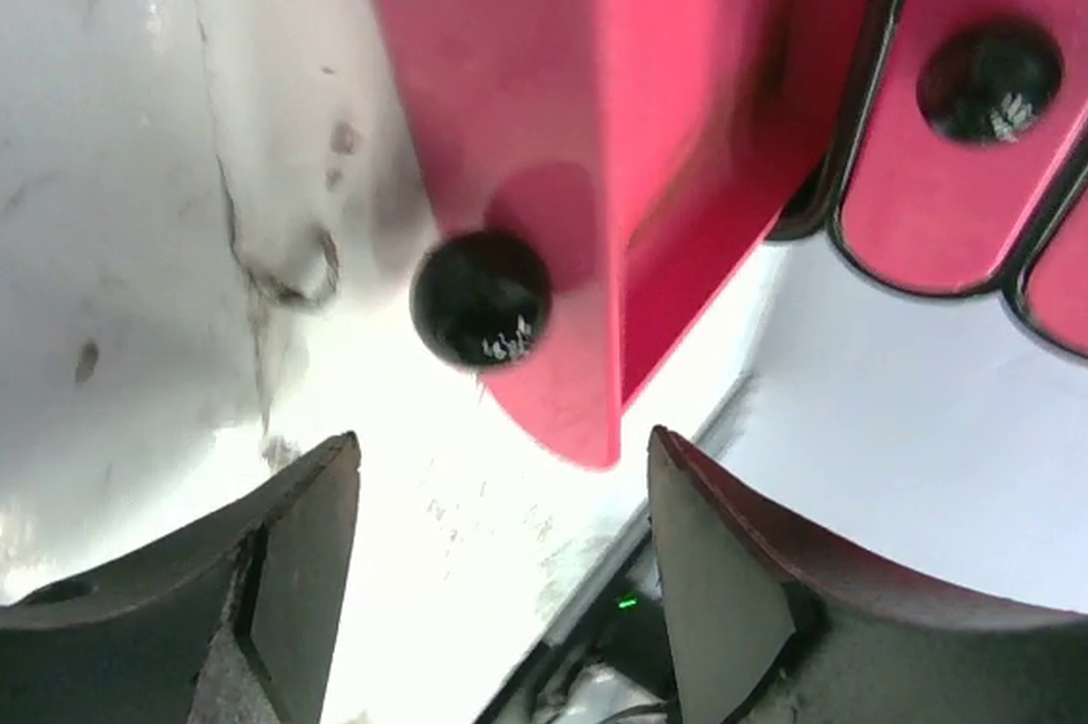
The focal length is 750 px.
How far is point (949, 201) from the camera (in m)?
0.223
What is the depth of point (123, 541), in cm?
13.7
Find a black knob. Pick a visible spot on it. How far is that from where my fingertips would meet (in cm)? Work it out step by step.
Where the fingertips would meet: pixel (501, 448), depth ≈ 14.9 cm
Black knob: pixel (480, 295), depth ≈ 14.9 cm
Forward = object depth - fingertip depth = 14.9 - 14.9 = 0.0 cm
Right of the fingertips ≈ -0.4 cm
Down from the fingertips ≈ -3.0 cm
Total distance = √(forward² + right² + down²) = √(0.0² + (-0.4)² + (-3.0)²) = 3.0 cm
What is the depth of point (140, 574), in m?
0.081
